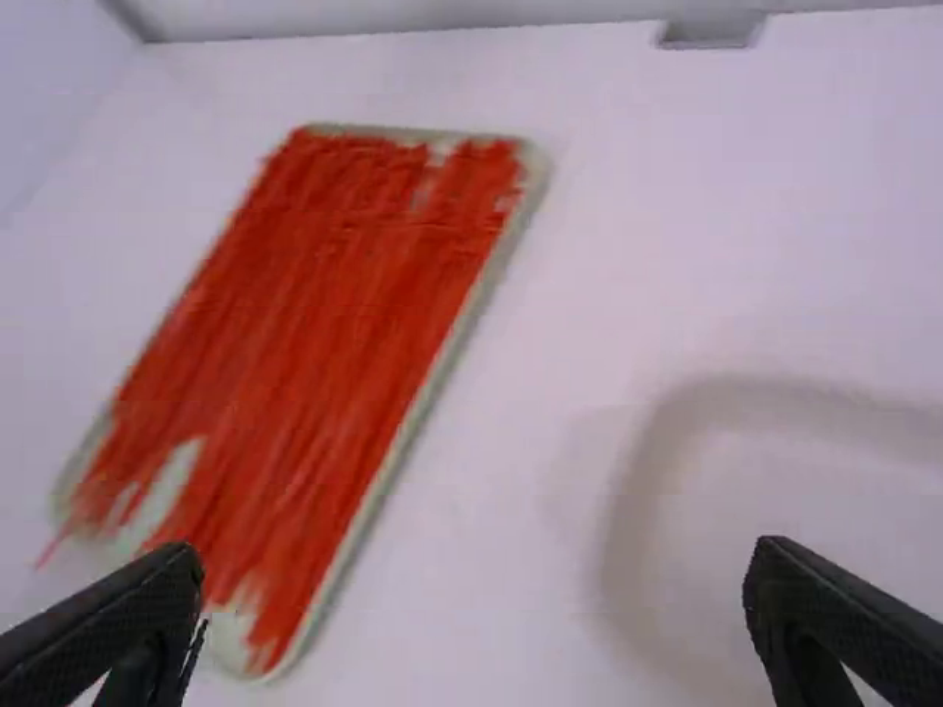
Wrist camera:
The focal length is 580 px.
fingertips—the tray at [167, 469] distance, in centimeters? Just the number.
37
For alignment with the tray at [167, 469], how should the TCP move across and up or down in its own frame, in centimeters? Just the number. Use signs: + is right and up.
-21, -17
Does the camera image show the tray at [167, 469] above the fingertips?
yes
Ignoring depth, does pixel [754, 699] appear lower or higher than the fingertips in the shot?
lower
